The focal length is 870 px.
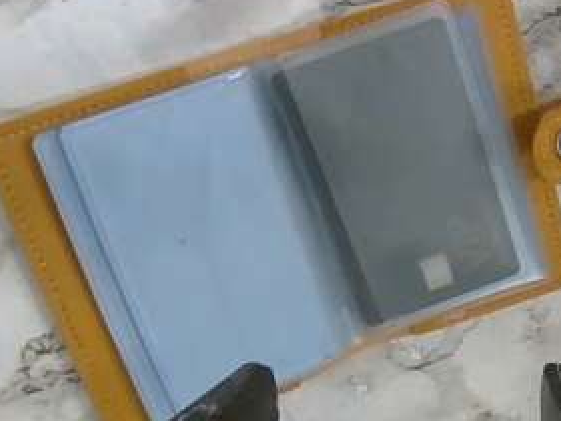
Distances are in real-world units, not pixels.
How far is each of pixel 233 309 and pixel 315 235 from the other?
3.4cm

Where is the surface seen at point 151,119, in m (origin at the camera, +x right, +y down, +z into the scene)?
(-0.033, -0.024, 0.249)

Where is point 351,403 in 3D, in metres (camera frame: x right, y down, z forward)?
(0.024, 0.065, 0.291)

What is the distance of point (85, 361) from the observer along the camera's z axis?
254 millimetres

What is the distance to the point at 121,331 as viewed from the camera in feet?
0.834

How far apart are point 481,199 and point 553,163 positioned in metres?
0.027

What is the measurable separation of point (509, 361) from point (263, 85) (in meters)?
0.138

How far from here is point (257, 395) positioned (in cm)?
13.2

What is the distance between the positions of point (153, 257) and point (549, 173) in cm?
11.6

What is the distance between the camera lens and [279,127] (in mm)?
264

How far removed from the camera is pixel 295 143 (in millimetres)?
266

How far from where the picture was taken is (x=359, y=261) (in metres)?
0.272

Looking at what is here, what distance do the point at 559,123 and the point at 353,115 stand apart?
0.200 feet

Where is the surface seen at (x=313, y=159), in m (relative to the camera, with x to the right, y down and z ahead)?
(0.011, -0.015, 0.266)

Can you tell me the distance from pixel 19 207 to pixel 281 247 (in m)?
0.072

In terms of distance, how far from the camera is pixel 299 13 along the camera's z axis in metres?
0.269

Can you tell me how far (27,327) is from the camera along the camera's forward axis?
0.253 metres

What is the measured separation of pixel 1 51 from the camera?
243mm
